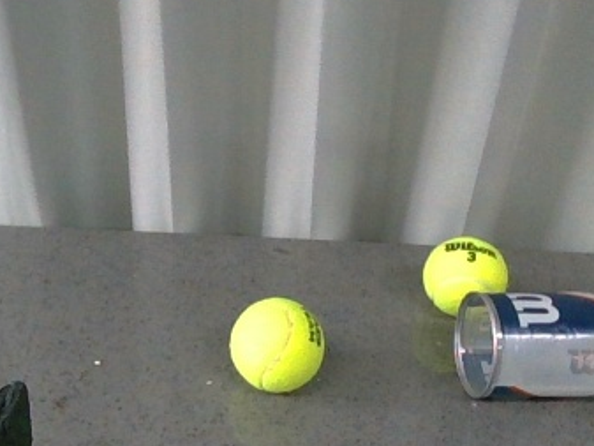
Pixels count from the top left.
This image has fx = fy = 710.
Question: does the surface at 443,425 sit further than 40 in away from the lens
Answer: No

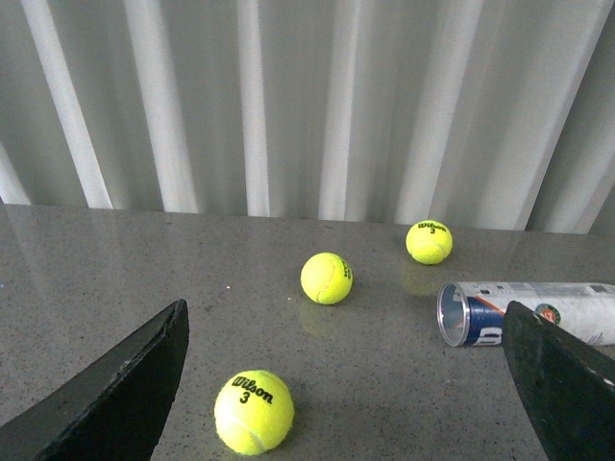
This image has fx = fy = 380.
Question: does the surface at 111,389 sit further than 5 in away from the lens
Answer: No

